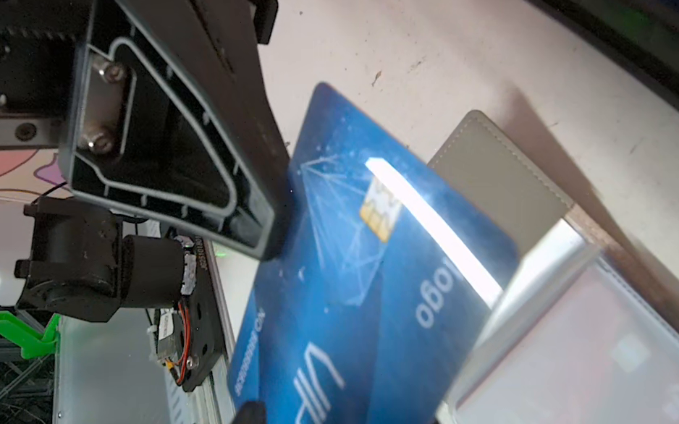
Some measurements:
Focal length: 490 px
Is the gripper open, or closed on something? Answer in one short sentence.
The gripper appears to be closed on a blue card.

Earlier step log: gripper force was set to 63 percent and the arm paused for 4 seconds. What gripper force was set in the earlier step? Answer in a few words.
63 percent

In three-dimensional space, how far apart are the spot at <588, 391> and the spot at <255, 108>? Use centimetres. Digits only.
15.7

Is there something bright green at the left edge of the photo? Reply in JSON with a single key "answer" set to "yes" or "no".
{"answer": "yes"}

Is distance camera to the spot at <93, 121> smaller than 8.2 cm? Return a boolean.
false

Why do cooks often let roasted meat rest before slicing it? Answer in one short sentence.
Resting helps the meat keep more of its juices when it is cut.

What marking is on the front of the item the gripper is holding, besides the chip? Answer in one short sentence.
It has white lettering, including the word "logo", and a pattern of thin pale lines.

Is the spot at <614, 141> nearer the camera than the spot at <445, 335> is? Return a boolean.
false

